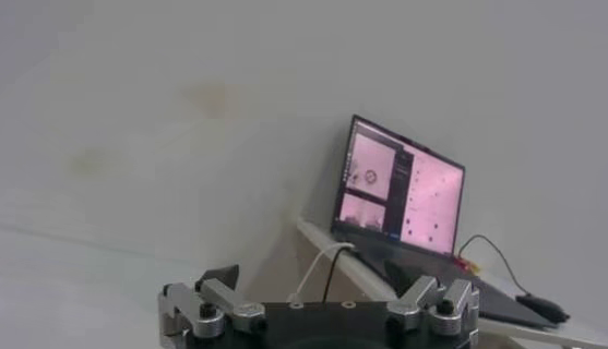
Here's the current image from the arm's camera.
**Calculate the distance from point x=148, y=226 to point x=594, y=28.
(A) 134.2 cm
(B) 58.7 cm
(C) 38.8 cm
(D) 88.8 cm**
A

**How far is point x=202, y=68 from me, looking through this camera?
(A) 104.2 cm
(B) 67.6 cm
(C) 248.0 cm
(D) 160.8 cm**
B

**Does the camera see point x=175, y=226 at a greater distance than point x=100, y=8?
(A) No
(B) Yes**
B

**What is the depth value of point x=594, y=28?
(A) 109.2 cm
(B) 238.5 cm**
A

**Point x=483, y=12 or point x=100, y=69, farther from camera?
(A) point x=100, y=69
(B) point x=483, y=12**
B

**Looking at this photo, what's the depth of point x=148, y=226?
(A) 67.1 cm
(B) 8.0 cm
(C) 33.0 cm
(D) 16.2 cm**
A

